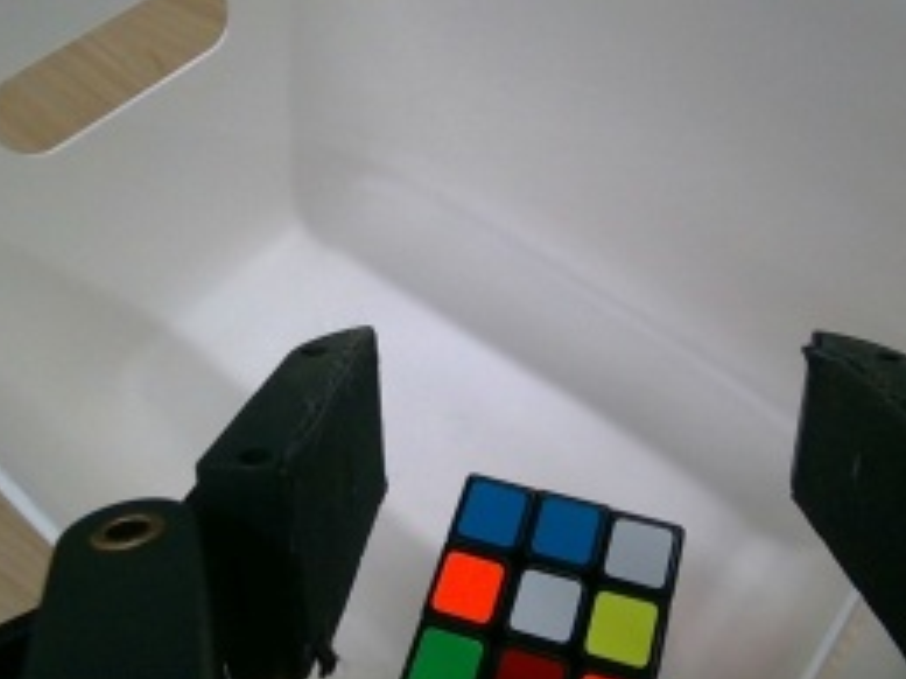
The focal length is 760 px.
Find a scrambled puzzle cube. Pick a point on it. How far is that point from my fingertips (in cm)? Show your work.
Where the fingertips would meet: at (586, 404), depth ≈ 11.2 cm
Scrambled puzzle cube: at (536, 649), depth ≈ 17.5 cm
Ahead = object depth - fingertip depth = 17.5 - 11.2 = 6.3 cm
Right of the fingertips ≈ -0.6 cm
Down from the fingertips ≈ 6.0 cm
Straight-line distance = √(ahead² + right² + down²) = √(6.3² + (-0.6)² + 6.0²) = 8.7 cm
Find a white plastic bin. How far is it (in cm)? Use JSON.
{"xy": [603, 159], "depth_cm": 25.4}
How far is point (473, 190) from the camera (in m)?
0.310
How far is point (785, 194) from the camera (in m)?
0.215
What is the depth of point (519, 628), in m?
0.177
